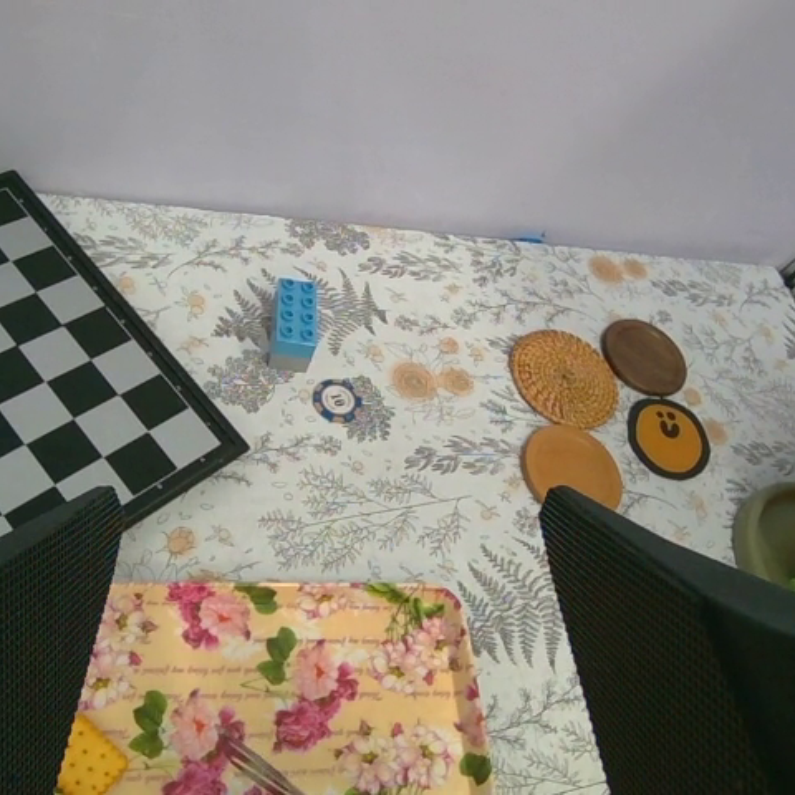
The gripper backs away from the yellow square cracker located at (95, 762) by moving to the right.
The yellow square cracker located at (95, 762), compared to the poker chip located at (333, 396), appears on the left side in the image.
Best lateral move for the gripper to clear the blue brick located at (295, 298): right.
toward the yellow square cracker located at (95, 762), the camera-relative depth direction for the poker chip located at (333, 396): closer
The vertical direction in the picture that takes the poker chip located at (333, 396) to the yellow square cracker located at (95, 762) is down.
